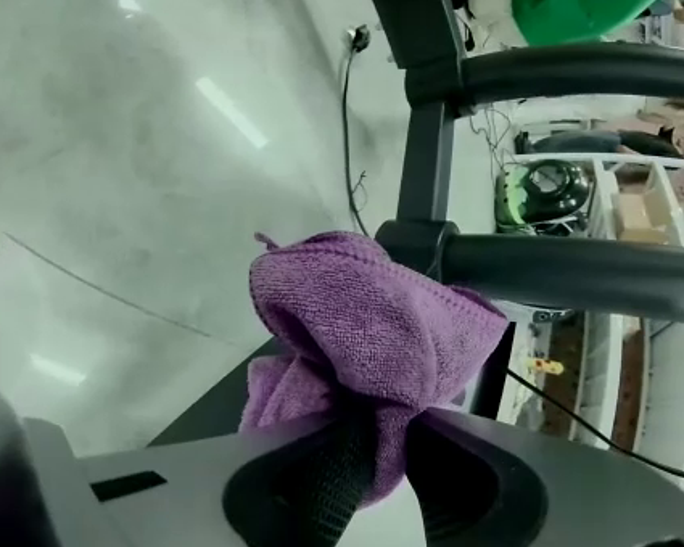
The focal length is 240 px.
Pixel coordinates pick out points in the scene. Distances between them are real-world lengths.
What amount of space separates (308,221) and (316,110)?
124 mm

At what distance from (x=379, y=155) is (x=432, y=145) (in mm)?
130

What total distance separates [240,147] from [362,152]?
16.2 cm

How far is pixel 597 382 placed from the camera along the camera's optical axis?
656mm

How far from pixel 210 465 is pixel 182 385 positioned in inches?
6.30

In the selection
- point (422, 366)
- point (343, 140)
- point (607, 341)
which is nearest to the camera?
point (422, 366)

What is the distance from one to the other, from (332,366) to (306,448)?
0.104 feet

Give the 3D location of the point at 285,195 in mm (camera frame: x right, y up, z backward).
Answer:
(-56, 75, -236)

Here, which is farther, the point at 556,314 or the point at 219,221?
the point at 556,314

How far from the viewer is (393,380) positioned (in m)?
0.084

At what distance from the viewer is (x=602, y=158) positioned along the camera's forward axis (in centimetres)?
88.7

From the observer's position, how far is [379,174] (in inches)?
13.01

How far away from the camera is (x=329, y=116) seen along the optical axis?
0.258 meters

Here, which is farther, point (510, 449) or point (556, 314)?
point (556, 314)

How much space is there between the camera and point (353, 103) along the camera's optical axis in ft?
0.916

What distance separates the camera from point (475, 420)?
0.072m

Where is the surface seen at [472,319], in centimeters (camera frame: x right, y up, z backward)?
(5.6, -2.0, -9.5)

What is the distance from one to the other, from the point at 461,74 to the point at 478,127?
67.3 centimetres

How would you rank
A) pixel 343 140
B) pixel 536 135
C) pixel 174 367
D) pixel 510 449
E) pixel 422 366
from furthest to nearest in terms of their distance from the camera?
pixel 536 135 → pixel 343 140 → pixel 174 367 → pixel 422 366 → pixel 510 449

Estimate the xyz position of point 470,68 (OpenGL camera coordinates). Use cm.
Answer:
(11.3, 20.3, -17.6)

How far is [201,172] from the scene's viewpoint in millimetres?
181

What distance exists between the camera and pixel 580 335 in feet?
3.423

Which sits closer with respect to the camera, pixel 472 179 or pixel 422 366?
pixel 422 366
